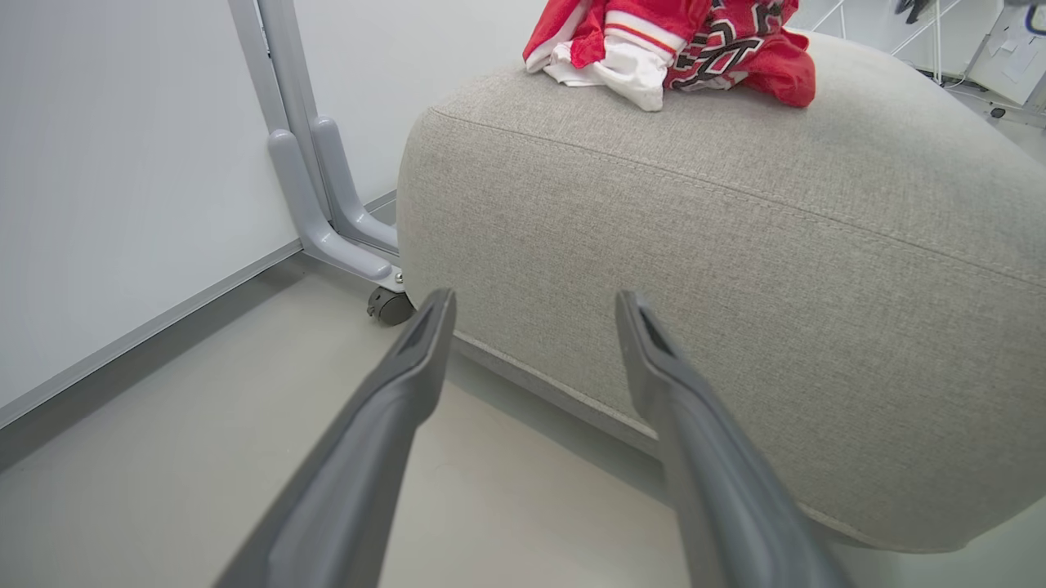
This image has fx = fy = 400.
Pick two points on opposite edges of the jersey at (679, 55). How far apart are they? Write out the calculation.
True span ≈ 22.0 cm
Edges: (523, 55), (810, 55)
Apparent span = 810 - 523 = 287 px
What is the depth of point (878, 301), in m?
0.218
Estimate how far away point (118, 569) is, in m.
0.323
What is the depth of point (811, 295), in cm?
23.0
